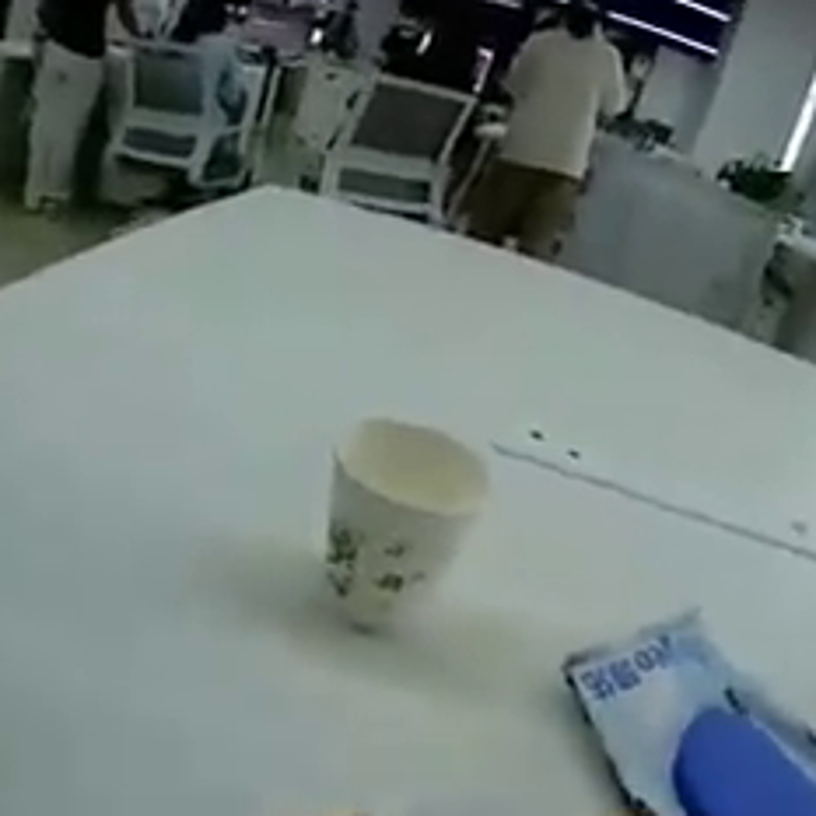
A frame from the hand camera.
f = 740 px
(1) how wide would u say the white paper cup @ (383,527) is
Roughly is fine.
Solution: 6 cm
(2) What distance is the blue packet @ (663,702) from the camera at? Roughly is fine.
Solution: 34 cm
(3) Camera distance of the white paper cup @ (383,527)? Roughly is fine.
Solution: 30 cm
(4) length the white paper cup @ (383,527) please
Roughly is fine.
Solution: 9 cm
